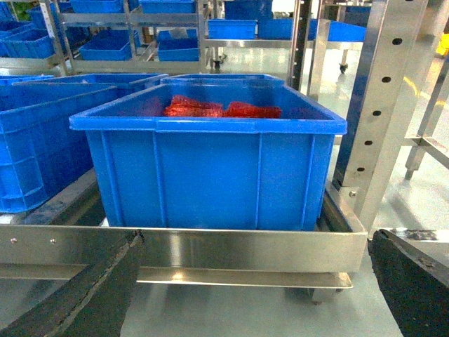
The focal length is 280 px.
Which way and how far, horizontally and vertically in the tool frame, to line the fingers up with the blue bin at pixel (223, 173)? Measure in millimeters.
20 mm to the left; 118 mm down
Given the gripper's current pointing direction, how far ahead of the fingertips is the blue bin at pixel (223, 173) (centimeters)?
25 cm
